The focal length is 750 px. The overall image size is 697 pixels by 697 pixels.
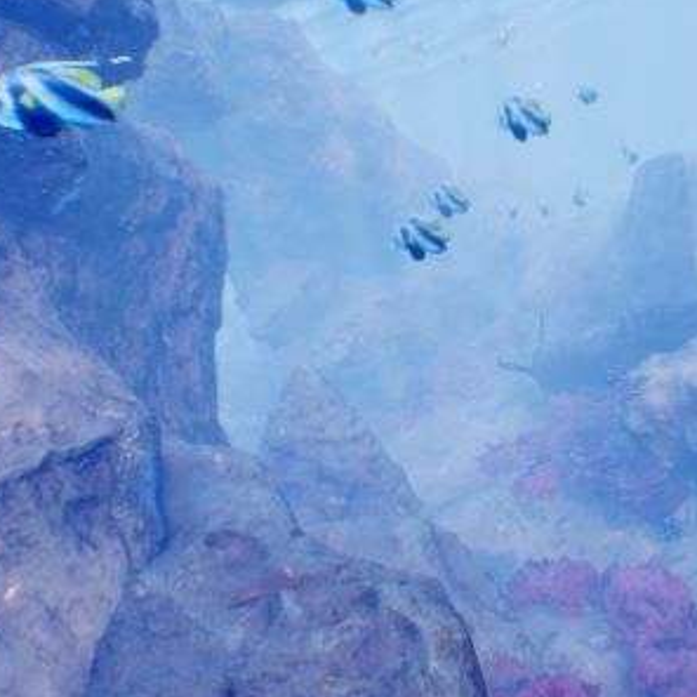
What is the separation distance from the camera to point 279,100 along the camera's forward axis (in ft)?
78.4

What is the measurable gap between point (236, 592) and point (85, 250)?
19.4 ft

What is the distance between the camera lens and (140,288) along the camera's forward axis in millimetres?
12840

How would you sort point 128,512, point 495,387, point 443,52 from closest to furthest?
1. point 128,512
2. point 495,387
3. point 443,52

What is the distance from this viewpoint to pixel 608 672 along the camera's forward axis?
972cm

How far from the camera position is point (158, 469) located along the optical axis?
33.2 feet

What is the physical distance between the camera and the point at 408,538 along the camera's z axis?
12.1 metres

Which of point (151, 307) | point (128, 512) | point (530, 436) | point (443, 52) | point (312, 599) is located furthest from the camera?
point (443, 52)

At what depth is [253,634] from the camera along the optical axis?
7.17 m

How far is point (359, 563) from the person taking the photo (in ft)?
26.6

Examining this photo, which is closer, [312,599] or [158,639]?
[312,599]

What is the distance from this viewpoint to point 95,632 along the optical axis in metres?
8.19

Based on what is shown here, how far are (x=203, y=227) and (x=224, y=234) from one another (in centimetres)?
98

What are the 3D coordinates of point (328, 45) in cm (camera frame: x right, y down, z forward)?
(-60, -1273, 3283)

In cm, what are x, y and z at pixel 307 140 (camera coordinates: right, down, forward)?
(-112, -663, 2494)

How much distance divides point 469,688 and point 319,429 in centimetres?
981

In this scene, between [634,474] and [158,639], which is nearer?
[158,639]

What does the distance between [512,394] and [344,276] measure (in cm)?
835

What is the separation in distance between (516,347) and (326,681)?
1985 centimetres

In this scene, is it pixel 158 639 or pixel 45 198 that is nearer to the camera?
pixel 158 639

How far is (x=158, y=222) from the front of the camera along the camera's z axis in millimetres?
13081

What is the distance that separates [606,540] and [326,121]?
16.5m

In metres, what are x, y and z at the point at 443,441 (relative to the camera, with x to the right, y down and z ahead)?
(2.74, 2.61, 20.85)
